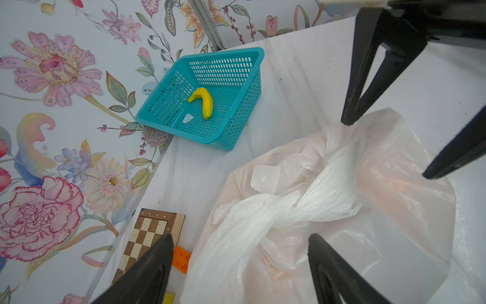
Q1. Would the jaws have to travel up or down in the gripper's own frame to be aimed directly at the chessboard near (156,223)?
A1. down

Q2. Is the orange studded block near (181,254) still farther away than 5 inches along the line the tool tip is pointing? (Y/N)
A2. Y

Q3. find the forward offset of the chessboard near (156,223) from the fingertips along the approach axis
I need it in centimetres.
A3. 21.6 centimetres

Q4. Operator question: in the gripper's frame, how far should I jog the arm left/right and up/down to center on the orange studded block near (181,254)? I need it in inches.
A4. left: 4.7 inches; down: 9.9 inches

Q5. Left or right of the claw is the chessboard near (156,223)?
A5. left

